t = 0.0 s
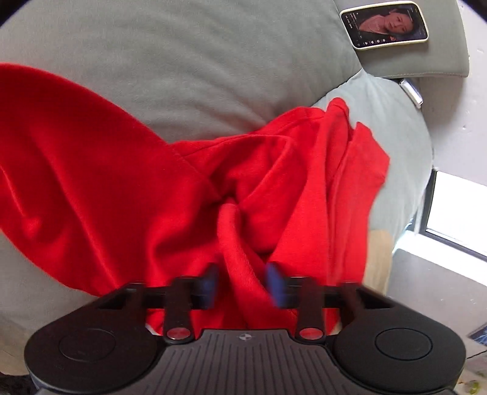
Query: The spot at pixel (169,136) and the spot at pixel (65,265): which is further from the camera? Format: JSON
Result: {"result": "spot at pixel (169,136)"}
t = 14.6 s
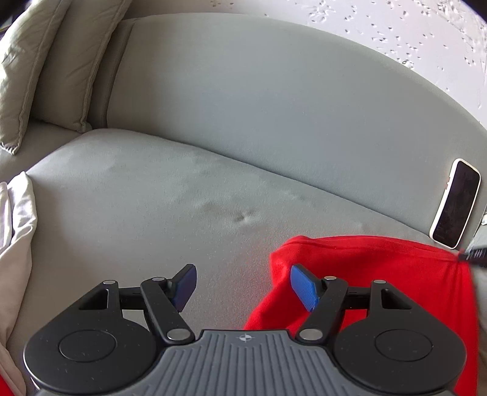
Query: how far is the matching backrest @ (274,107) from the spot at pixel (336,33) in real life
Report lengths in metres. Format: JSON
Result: {"result_m": 0.23}
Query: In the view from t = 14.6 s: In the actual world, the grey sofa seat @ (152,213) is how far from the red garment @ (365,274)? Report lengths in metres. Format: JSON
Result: {"result_m": 0.24}
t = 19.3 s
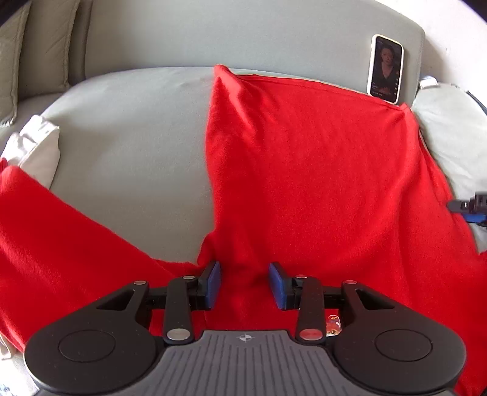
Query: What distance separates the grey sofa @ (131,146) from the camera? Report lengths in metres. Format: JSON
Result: {"result_m": 0.24}
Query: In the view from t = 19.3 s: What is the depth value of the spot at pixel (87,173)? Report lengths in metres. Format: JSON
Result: {"result_m": 0.21}
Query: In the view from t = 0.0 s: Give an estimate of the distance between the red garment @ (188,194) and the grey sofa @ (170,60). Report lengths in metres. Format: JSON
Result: {"result_m": 0.11}
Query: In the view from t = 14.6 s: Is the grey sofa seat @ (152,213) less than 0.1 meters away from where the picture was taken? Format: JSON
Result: {"result": false}
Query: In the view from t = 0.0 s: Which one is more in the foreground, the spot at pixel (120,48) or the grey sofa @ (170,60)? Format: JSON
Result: {"result": "spot at pixel (120,48)"}
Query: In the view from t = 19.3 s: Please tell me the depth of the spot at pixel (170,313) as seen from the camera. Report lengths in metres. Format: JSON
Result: {"result_m": 0.07}
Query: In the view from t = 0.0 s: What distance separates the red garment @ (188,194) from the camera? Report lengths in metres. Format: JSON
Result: {"result_m": 0.15}
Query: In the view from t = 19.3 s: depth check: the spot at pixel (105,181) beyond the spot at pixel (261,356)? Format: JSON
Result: {"result": true}
